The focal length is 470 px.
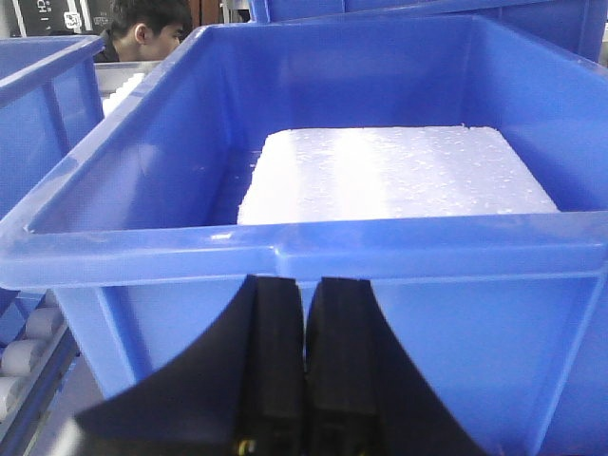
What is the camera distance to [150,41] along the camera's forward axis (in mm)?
1342

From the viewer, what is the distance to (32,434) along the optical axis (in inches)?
12.53

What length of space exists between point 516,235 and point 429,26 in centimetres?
46.4

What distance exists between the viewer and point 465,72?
0.58m

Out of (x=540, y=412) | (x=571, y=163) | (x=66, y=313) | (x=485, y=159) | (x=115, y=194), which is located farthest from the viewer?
(x=485, y=159)

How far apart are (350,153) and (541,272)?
0.29 metres

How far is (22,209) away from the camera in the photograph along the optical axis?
0.661ft

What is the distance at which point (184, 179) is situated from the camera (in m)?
0.41

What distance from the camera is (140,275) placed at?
0.568ft

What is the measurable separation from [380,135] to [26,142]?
343 mm

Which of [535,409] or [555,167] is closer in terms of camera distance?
[535,409]

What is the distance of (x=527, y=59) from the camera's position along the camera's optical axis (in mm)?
428

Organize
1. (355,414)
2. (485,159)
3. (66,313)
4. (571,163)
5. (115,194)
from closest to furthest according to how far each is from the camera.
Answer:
1. (355,414)
2. (66,313)
3. (115,194)
4. (571,163)
5. (485,159)

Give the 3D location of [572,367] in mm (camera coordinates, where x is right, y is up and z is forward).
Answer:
(131, -75, 222)

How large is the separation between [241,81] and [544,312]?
0.48 metres

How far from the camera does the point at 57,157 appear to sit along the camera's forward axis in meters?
0.49

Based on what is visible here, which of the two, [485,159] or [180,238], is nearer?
[180,238]

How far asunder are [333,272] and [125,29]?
1354mm

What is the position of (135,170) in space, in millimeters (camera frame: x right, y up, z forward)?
(-99, 23, 298)

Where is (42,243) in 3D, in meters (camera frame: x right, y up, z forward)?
(-0.094, -0.014, 0.178)

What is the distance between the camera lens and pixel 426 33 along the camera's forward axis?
568 millimetres

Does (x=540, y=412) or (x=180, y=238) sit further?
(x=540, y=412)

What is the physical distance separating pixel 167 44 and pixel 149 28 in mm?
63
